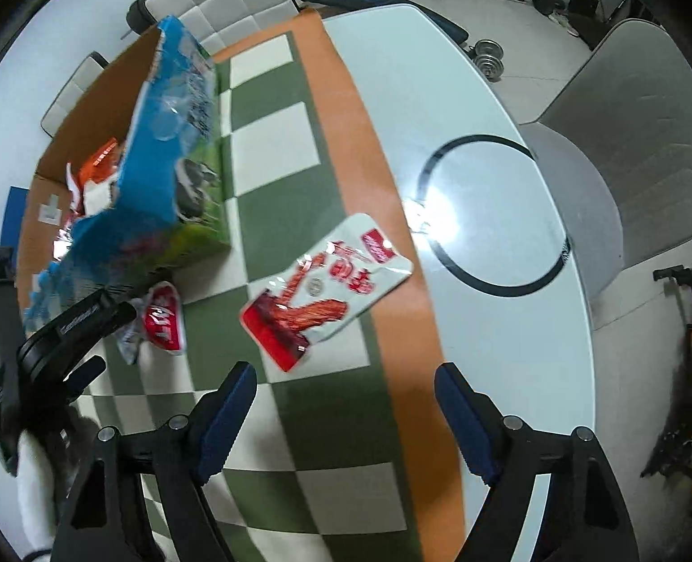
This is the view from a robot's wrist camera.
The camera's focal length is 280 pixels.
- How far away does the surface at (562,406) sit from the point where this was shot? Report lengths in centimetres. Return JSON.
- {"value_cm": 15.2}
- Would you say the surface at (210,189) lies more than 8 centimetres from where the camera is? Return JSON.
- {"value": true}
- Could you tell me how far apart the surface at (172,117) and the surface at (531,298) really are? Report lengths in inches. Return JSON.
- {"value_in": 11.9}
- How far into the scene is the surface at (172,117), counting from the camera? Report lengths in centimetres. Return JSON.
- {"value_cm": 15.4}
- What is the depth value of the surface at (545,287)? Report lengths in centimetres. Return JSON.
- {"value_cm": 16.9}
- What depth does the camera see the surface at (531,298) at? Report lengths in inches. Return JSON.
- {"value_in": 6.7}
